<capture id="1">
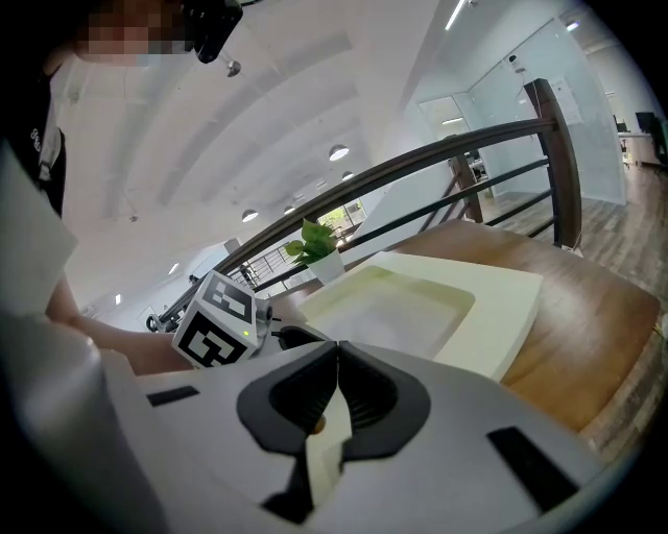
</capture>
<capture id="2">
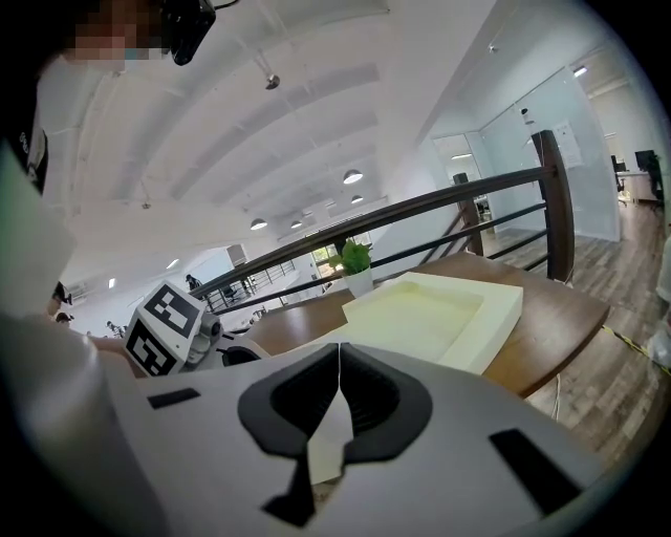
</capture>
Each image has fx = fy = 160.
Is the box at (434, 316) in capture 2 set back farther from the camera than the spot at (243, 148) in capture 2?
No.
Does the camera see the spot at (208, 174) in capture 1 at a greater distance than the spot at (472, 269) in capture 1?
Yes.
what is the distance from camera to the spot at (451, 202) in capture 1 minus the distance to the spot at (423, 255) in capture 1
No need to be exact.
Approx. 14 cm.
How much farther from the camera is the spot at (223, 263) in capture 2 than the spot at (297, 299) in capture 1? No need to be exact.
475 cm.
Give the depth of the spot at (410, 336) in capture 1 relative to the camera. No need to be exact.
Approx. 19 cm.
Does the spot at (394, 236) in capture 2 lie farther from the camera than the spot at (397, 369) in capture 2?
Yes.
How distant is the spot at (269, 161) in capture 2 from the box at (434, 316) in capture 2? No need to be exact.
Approx. 449 cm.
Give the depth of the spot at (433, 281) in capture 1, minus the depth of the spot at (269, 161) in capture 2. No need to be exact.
-313 cm.
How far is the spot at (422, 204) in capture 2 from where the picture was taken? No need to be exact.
Approx. 62 cm.
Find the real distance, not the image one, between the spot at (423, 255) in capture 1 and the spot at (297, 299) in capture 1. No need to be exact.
Approx. 42 cm.
